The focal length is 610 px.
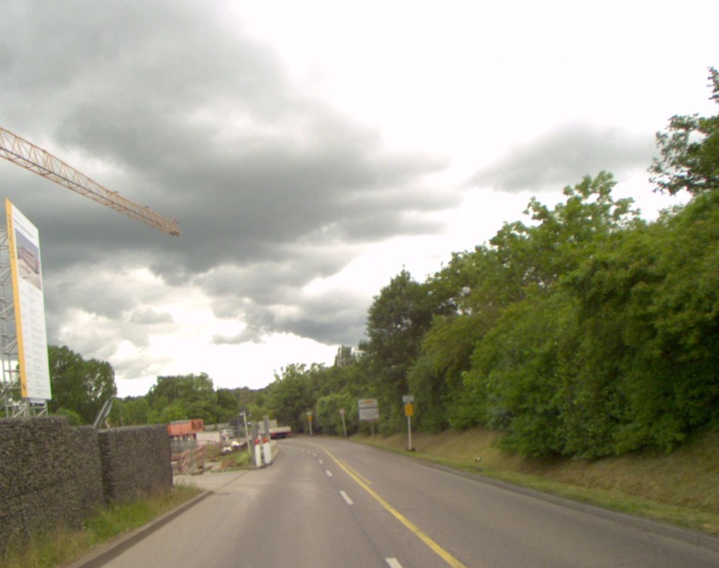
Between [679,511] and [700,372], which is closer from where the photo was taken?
[679,511]

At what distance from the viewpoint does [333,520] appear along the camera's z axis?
10964 millimetres

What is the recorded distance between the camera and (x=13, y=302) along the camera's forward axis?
1662cm

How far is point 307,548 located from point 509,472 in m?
11.2

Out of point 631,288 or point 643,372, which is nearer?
point 631,288

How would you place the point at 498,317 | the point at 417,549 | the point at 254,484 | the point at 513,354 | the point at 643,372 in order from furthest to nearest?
the point at 498,317 → the point at 254,484 → the point at 513,354 → the point at 643,372 → the point at 417,549

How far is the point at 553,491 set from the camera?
13.3 meters

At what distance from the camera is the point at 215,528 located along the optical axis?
10.6 m

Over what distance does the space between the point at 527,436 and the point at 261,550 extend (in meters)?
9.09

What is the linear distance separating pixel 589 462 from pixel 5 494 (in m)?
12.1

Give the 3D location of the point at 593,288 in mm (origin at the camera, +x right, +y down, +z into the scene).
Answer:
(4095, 170, 11481)

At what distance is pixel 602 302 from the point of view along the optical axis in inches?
472

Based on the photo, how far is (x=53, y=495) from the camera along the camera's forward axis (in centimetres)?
832

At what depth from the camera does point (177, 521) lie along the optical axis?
37.8 feet

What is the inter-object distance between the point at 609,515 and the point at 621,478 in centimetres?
330

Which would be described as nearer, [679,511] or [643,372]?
[679,511]

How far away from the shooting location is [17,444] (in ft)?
24.7

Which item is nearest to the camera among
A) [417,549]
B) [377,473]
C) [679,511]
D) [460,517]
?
[417,549]

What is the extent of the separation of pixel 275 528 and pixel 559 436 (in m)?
7.97

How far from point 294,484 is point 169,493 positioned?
5.55 meters

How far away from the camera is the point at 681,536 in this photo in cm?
763

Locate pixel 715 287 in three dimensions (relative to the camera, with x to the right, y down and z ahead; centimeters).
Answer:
(443, 12, 827)

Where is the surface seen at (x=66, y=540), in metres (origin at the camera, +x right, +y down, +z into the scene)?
(-4.16, 3.54, 7.73)
